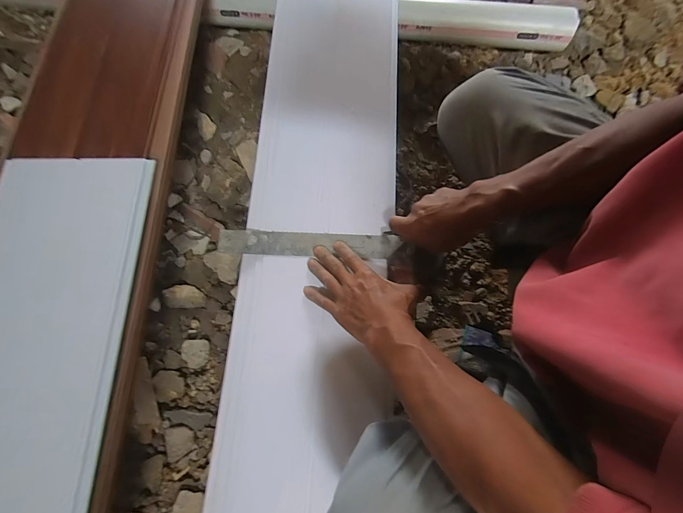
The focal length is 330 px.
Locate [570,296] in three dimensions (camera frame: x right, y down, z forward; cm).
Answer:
(19.2, 3.4, 27.9)

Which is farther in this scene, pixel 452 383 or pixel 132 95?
pixel 132 95

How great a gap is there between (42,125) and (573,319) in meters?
0.690

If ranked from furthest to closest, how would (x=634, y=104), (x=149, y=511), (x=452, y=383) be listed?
(x=634, y=104) > (x=149, y=511) > (x=452, y=383)

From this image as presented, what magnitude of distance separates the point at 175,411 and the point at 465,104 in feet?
2.182

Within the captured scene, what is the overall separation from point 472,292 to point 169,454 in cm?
60.0

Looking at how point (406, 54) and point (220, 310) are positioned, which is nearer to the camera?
point (220, 310)

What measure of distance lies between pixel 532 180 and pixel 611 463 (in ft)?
0.830

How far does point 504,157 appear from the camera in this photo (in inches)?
16.59

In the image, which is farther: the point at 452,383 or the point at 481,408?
the point at 452,383

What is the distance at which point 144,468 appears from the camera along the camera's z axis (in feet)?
1.796

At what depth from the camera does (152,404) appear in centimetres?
54.2

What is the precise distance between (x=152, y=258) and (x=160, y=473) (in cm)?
36.7

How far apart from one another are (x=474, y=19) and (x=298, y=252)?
60.8cm

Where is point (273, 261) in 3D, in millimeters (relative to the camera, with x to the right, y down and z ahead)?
(-106, 8, 518)

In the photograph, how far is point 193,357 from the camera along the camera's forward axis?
58.1cm

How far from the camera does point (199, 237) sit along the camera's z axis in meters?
0.647

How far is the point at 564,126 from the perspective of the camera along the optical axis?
1.278 ft

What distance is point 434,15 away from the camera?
27.20 inches

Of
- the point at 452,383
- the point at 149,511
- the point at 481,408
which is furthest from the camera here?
the point at 149,511

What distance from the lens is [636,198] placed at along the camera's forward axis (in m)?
0.263

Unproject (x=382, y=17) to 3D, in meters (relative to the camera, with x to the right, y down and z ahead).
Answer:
(0.088, -0.514, 0.716)

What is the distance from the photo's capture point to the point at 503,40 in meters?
0.695
